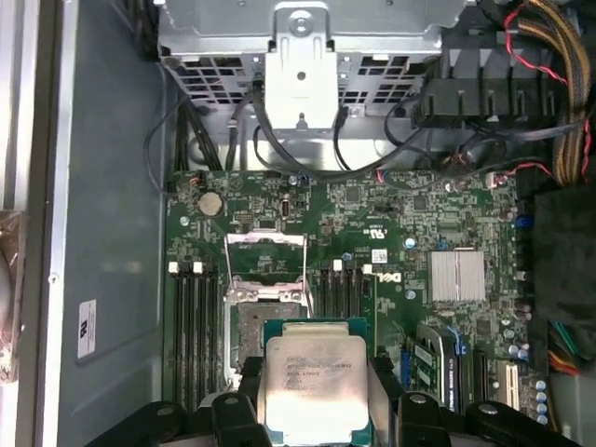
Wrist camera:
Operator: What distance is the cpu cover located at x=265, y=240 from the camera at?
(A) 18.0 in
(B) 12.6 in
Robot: B
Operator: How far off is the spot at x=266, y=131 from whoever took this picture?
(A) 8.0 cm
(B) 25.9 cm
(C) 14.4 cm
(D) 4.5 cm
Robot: B
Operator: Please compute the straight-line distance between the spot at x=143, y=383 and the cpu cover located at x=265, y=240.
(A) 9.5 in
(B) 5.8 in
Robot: B
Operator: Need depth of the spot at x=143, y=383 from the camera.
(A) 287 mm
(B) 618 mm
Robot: A
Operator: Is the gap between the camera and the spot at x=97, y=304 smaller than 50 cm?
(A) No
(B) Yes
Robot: B
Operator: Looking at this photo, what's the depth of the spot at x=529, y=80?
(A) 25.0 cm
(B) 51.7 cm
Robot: A
